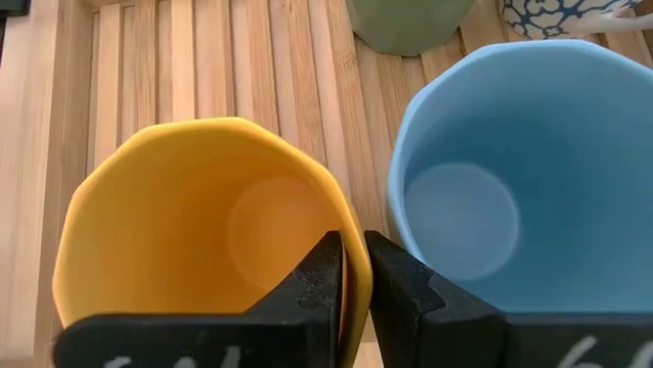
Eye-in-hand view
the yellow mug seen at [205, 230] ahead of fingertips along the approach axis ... 30 millimeters
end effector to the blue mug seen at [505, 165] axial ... 58 millimeters
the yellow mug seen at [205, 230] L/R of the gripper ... left
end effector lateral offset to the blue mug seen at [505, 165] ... 78 millimeters right
